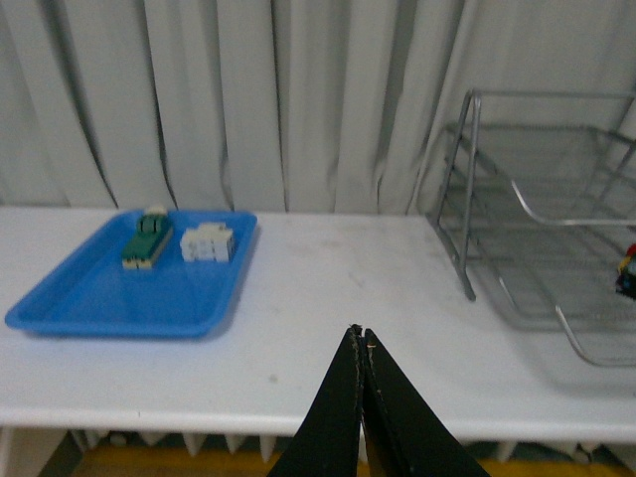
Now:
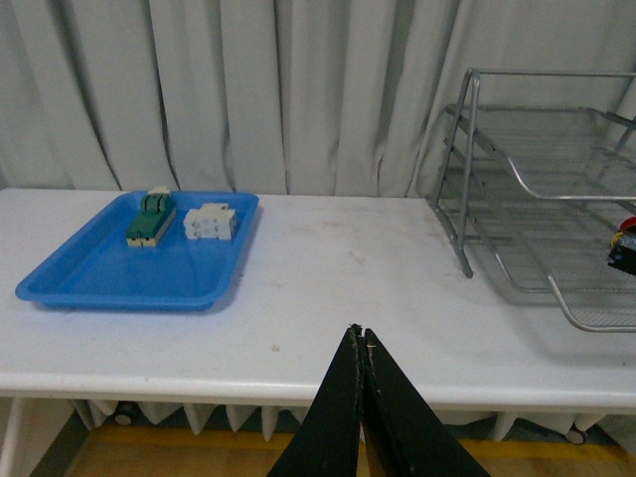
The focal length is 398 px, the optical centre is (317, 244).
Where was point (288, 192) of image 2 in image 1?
[287, 210]
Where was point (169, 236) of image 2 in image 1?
[165, 257]
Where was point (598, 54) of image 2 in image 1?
[599, 73]
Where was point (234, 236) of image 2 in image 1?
[231, 257]
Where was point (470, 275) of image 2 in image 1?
[473, 299]
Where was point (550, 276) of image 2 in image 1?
[556, 305]
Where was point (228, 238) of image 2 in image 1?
[225, 259]
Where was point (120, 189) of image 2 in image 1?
[117, 207]
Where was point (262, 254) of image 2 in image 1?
[260, 277]
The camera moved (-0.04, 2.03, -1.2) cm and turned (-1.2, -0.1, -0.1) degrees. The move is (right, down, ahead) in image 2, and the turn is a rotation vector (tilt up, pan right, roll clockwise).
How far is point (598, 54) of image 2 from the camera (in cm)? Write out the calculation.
Match in image 1: (599, 73)
Lens distortion: small
Without the rotation = (599, 73) rotated by (1.2, 0.1, 0.1) degrees = (603, 63)
Disparity in y = 63 - 54 = 9 px, too small to triangulate
Depth by eye ~ 62.1 cm
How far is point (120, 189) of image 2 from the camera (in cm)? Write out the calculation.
Match in image 1: (117, 207)
Lens distortion: small
Without the rotation = (117, 207) rotated by (1.2, 0.1, 0.1) degrees = (118, 198)
Disparity in y = 198 - 189 = 9 px, too small to triangulate
Depth by eye ~ 80.7 cm
